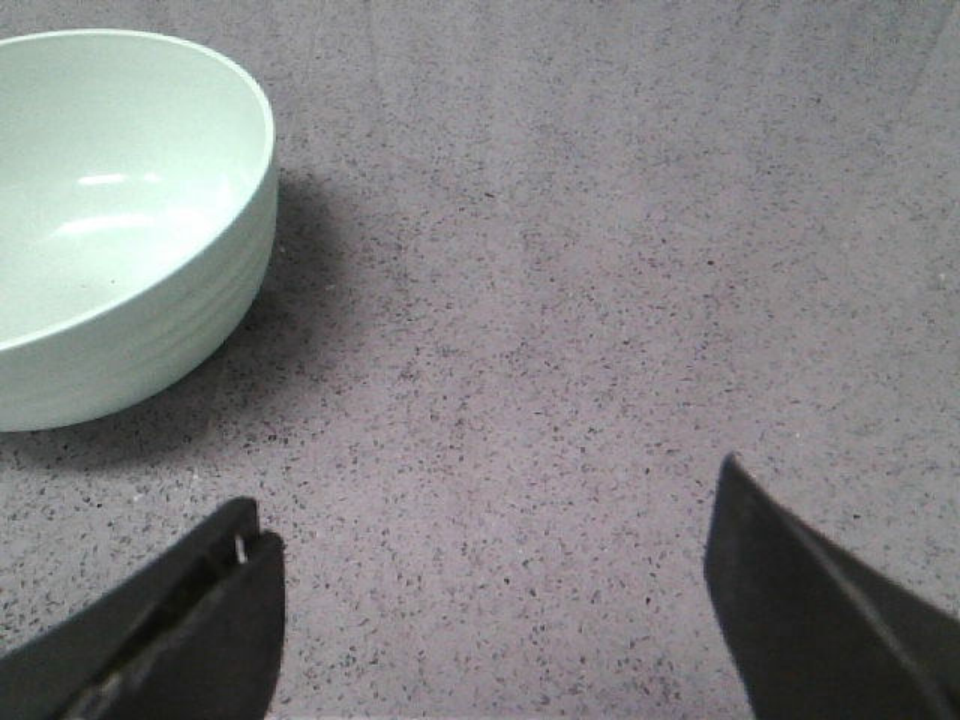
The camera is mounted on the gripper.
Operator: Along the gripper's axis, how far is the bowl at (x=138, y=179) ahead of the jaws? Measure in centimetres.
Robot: 28.2 cm
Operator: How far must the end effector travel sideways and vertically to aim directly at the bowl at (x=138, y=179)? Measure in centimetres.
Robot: 17.5 cm left and 1.6 cm up
